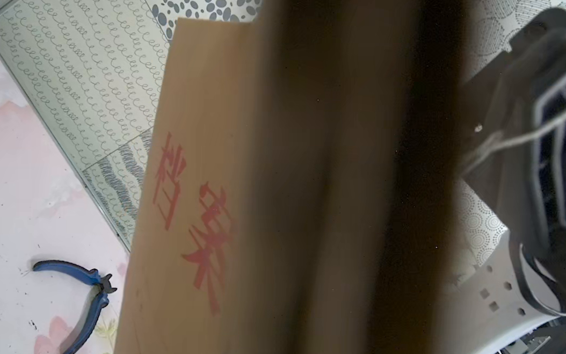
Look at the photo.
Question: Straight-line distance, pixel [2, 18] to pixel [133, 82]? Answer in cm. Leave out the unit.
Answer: 27.4

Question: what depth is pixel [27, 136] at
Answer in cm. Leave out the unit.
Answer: 56.0

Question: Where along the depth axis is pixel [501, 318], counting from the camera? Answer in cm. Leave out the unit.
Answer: 30.9

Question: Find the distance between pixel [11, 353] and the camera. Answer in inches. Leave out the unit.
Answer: 15.7

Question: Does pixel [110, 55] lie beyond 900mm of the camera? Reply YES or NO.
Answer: NO

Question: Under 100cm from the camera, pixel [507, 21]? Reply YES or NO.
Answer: YES

